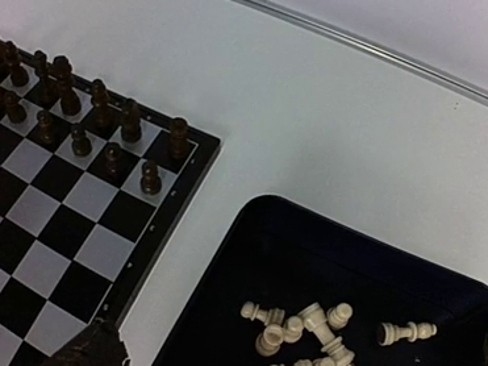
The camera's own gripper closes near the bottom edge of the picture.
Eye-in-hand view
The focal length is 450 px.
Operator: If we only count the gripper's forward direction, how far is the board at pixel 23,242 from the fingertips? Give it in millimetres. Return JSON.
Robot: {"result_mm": 136}
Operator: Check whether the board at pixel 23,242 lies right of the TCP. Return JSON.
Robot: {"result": false}
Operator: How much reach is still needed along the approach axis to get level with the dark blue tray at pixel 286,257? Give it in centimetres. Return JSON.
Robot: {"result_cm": 17.8}
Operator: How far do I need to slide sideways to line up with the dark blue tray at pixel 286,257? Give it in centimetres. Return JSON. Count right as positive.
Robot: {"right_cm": -1.1}
